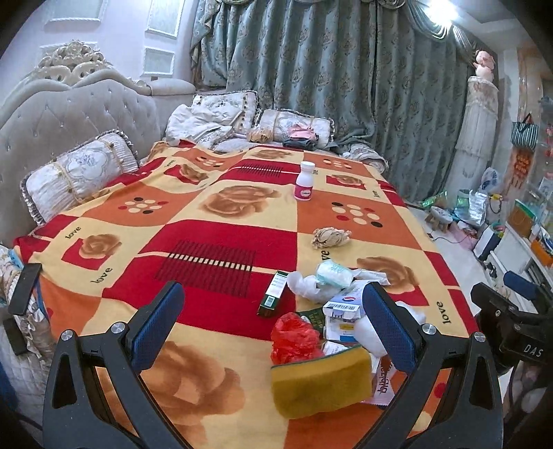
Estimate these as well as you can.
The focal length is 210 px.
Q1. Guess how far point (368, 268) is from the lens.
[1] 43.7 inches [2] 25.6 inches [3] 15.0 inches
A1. 3

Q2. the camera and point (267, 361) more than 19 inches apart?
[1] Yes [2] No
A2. 2

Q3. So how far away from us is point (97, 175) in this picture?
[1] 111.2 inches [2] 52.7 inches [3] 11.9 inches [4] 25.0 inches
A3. 4

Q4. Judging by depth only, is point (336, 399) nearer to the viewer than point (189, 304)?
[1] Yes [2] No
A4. 1

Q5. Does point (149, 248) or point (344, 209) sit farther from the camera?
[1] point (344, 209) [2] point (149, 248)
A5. 1

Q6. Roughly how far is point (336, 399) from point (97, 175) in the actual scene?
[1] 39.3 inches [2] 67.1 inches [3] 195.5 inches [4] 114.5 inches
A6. 1

